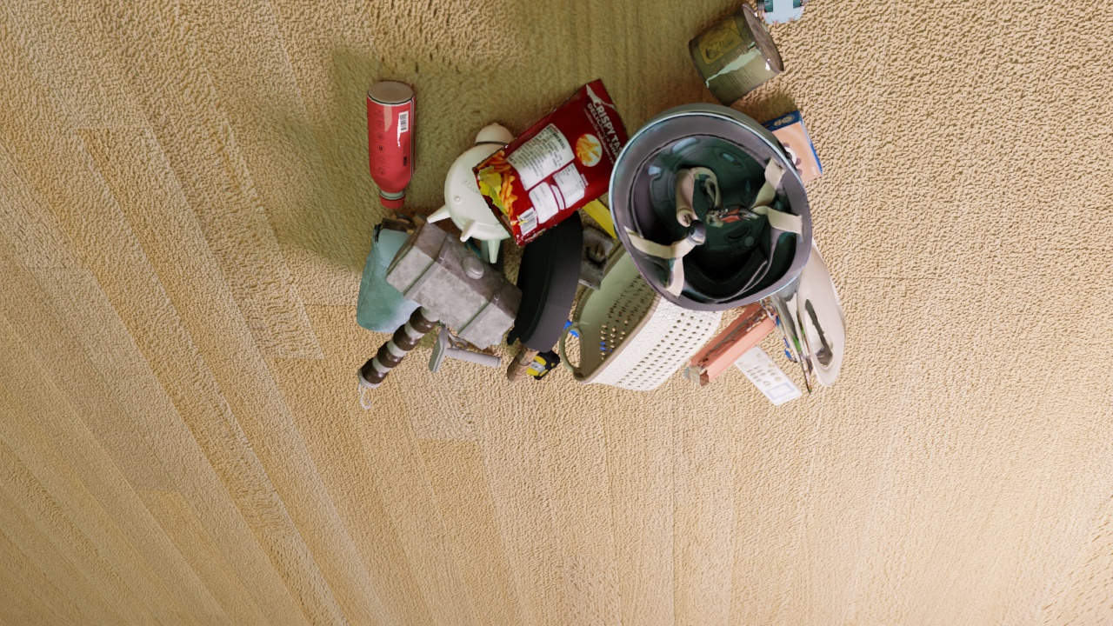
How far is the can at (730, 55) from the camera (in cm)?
91.9
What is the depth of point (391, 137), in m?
1.06
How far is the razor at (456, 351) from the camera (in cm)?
134.9
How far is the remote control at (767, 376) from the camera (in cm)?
130.4
